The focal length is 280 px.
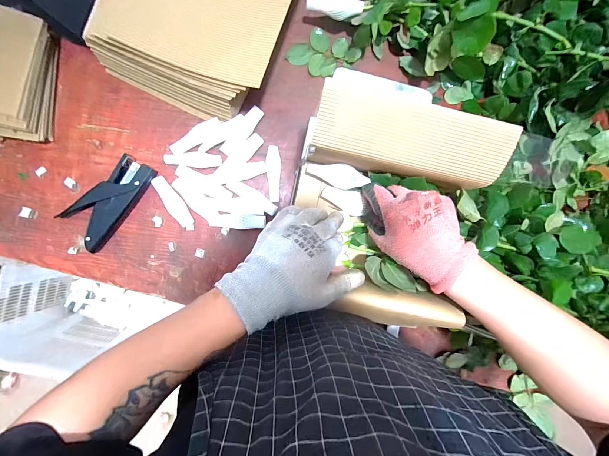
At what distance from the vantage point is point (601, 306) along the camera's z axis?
39.7 centimetres

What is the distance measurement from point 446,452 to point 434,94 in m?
0.52

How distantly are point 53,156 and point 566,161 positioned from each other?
0.88m

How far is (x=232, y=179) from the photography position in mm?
448

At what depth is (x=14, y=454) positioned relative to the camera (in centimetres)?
18.3

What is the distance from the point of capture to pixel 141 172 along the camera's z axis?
423mm

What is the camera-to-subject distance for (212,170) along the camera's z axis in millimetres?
445

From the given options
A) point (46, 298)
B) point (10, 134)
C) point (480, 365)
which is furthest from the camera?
point (46, 298)

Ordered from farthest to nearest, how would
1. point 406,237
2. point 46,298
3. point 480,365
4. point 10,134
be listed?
point 46,298
point 480,365
point 10,134
point 406,237

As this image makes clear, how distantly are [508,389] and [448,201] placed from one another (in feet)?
1.45

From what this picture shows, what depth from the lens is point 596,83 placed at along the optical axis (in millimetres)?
492

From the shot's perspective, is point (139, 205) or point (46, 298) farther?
point (46, 298)

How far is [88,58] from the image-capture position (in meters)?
0.42

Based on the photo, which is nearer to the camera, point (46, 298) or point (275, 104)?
point (275, 104)

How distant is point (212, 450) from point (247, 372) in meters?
0.08

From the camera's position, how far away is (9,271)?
927 mm

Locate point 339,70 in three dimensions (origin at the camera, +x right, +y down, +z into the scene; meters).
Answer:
(0.058, -0.259, 0.453)

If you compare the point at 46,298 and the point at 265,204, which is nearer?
the point at 265,204

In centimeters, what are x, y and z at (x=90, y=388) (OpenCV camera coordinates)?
(-17.2, 12.9, 22.2)

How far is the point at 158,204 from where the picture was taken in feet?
1.44

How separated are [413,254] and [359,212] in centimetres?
9.5

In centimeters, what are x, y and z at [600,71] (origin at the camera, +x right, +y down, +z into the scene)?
(52.3, -27.7, 48.8)

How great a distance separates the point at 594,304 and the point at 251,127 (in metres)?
0.57
